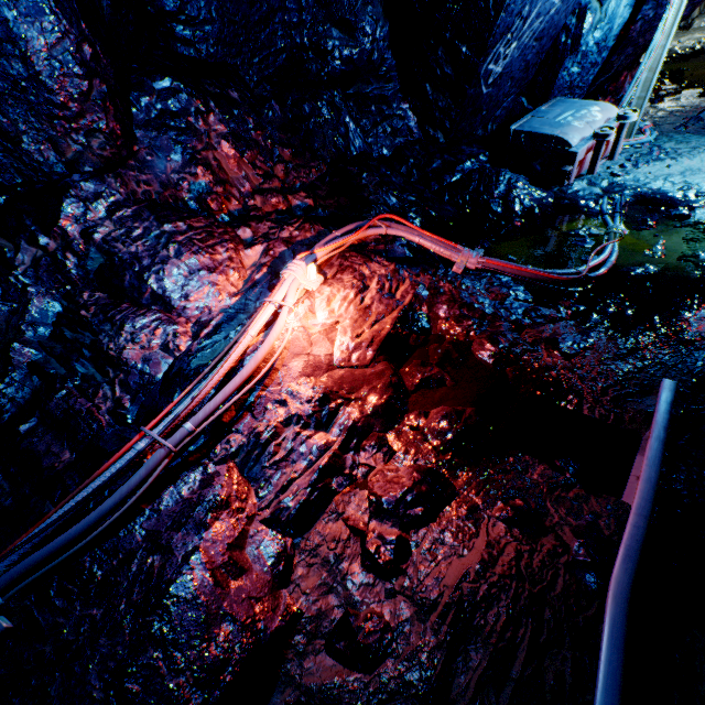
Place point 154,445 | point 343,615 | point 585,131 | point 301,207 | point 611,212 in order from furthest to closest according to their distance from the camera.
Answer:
1. point 585,131
2. point 611,212
3. point 301,207
4. point 154,445
5. point 343,615

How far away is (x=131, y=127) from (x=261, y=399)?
2.87 meters

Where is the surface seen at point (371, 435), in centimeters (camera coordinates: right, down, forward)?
(14, 61, 259)

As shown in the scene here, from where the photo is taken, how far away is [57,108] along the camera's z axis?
2.79 m

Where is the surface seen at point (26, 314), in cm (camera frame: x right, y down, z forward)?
(-271, -32, 293)

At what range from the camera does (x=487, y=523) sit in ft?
6.46

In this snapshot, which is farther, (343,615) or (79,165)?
(79,165)

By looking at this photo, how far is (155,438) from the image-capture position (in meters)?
2.24

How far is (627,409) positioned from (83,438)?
12.6 ft

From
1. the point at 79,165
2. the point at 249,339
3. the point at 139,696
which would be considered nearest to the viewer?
the point at 139,696

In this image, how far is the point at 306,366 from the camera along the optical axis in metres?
2.96

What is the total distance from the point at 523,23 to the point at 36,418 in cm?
704

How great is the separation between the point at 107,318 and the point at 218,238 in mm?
1209

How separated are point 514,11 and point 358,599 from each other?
643cm

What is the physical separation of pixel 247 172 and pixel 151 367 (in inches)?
97.1

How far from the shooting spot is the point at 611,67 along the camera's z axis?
21.8 feet

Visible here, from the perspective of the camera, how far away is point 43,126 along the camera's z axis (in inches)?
112

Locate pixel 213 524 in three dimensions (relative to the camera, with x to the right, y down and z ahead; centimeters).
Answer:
(-81, 100, 204)

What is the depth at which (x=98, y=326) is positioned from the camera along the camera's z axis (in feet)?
9.62

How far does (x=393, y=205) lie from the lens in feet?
15.2

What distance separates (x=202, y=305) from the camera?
3189 millimetres

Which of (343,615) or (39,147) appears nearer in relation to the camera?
(343,615)

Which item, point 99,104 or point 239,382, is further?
point 99,104
